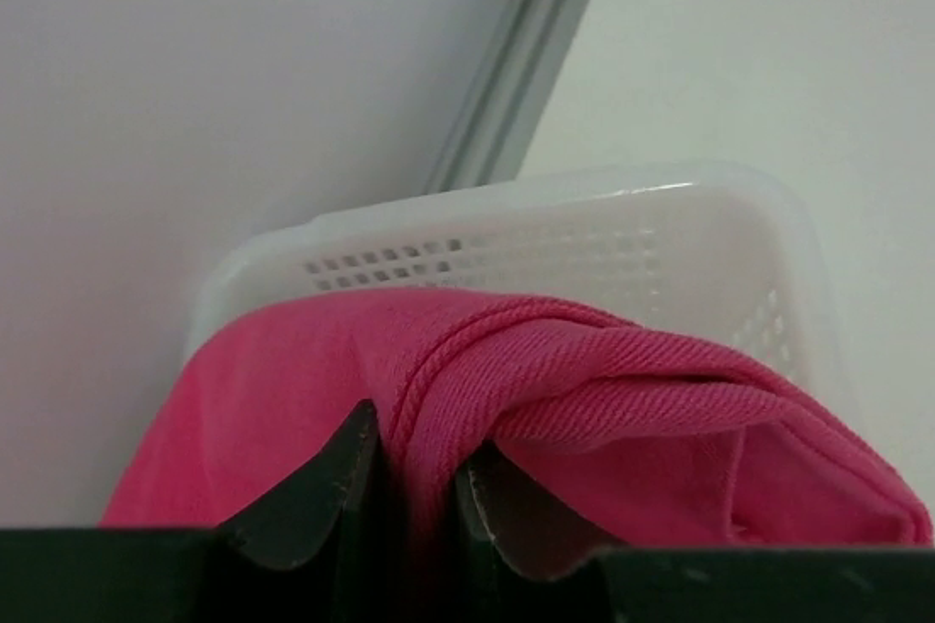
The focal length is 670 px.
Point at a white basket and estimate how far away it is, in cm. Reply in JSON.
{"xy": [699, 250], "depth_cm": 26.6}
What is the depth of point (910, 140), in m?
0.325
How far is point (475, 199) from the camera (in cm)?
28.3
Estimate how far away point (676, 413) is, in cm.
11.4
